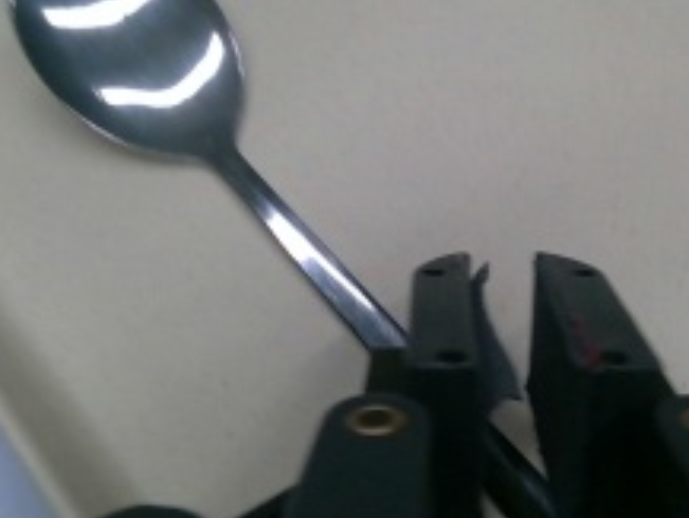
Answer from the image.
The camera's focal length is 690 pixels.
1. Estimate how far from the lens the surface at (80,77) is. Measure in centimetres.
The surface at (80,77) is at a depth of 14.6 cm.
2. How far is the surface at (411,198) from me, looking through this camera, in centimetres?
From where the picture was taken, the surface at (411,198) is about 13.6 cm away.
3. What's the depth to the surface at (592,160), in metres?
The surface at (592,160) has a depth from the camera of 0.136 m.
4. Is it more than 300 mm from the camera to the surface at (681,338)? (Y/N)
N
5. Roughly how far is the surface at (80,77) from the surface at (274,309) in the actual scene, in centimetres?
From the surface at (80,77) to the surface at (274,309) it is 6.2 cm.
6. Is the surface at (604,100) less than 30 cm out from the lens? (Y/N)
Y
